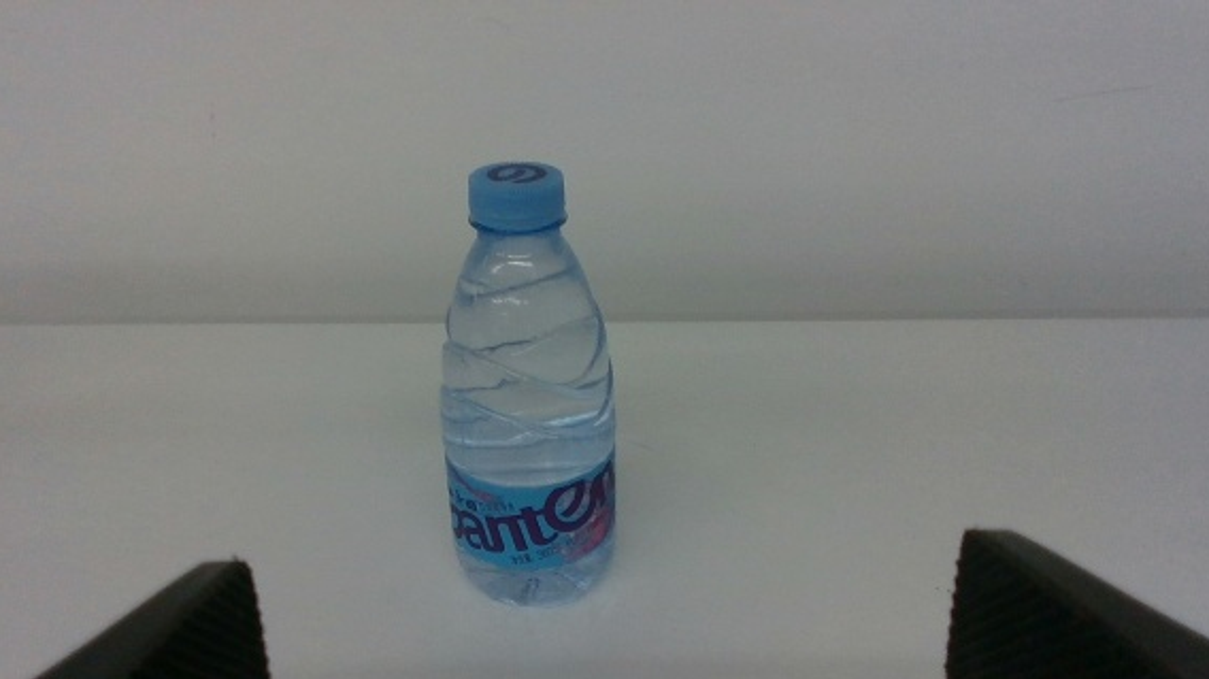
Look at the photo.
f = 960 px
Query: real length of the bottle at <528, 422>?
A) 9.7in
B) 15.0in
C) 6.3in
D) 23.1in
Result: C
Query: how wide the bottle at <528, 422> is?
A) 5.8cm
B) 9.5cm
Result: A
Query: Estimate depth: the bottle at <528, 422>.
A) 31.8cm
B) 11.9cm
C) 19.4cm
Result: A
